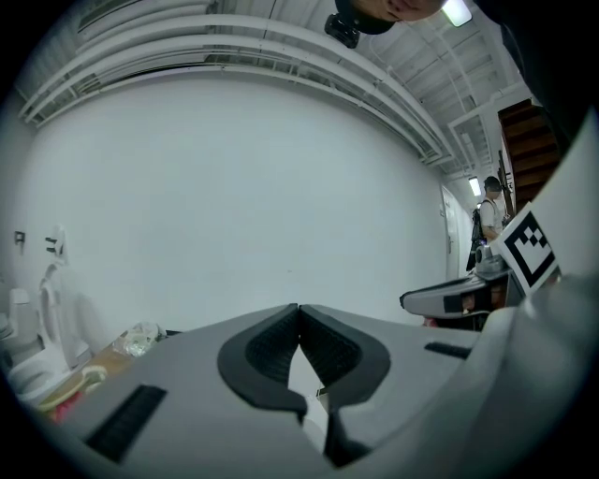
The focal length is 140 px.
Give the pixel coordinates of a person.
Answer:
(487, 222)

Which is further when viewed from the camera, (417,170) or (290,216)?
(417,170)

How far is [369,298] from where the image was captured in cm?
96.2

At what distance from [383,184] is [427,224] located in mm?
998

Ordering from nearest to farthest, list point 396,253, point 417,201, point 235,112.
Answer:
point 235,112
point 396,253
point 417,201

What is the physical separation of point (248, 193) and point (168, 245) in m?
0.500

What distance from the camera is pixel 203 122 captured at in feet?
2.148

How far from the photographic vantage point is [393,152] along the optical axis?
133.2 cm

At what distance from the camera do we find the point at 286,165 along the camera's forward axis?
32.77 inches

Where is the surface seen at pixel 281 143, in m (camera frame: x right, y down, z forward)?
(-0.111, -0.625, 0.833)

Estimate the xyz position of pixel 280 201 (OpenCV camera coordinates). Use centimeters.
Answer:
(-10.2, -20.7, 79.4)

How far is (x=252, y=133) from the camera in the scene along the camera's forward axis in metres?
0.768

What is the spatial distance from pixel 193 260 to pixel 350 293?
38.17 inches

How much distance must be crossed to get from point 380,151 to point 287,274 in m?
1.526

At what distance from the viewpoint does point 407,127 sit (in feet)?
4.226

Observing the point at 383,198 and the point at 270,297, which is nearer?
the point at 270,297

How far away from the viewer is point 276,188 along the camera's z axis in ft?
2.602

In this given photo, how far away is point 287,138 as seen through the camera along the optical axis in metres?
0.854
